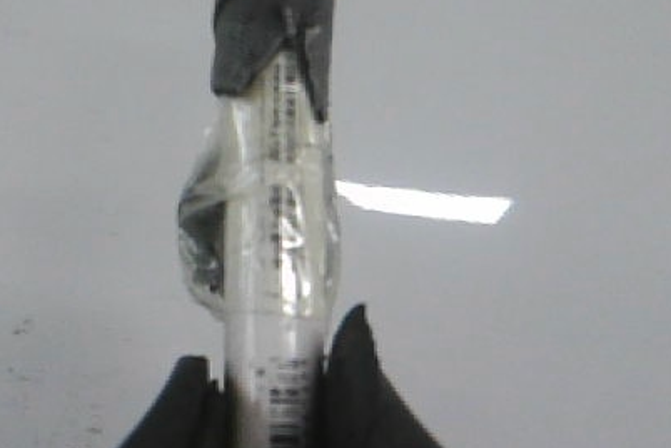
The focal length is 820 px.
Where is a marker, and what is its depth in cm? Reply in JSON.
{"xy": [276, 236], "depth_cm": 11.6}
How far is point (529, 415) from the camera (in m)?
0.289
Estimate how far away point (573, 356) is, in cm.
29.1
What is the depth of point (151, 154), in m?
0.274
